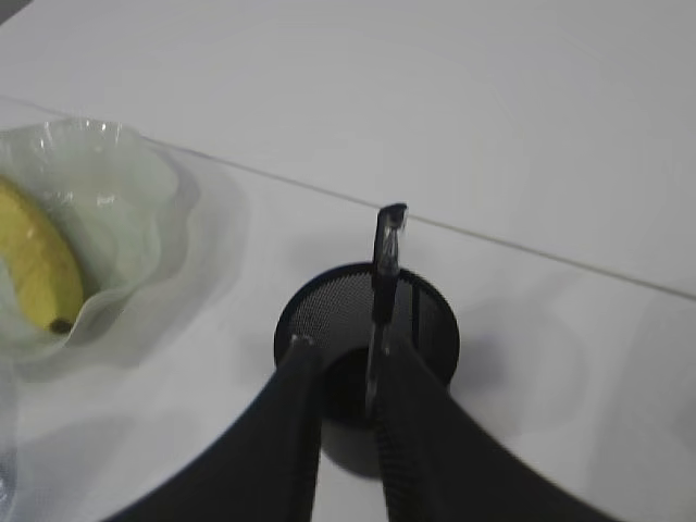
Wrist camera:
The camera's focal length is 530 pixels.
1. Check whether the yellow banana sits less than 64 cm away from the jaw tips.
yes
